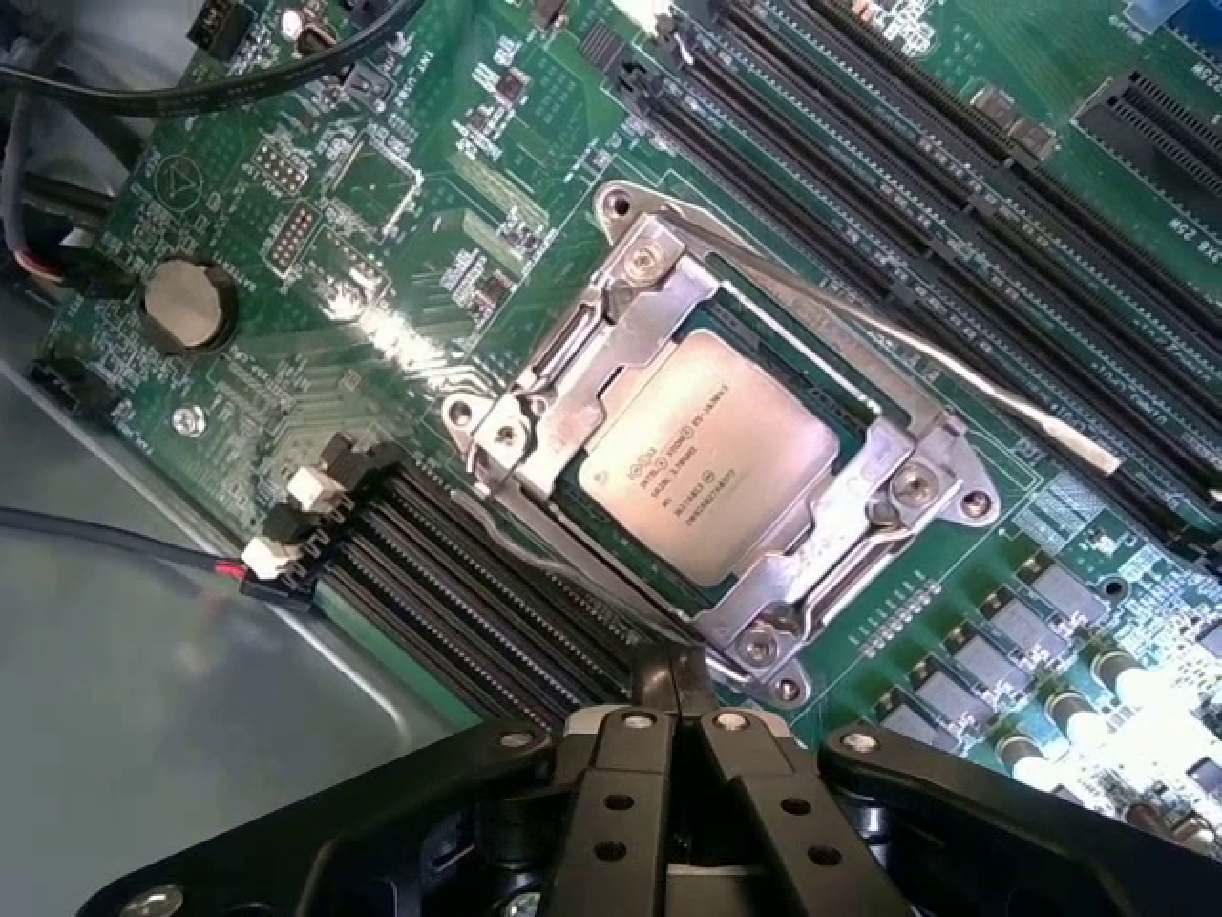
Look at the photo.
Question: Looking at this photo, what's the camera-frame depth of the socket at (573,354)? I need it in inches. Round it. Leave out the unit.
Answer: 6

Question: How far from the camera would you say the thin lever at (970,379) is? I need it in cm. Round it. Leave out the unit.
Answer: 14

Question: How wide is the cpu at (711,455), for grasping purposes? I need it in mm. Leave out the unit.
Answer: 39

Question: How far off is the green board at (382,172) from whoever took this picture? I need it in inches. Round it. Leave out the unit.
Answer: 6

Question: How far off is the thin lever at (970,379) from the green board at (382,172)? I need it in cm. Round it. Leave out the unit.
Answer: 13

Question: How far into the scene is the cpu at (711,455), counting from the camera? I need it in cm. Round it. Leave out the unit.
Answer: 15

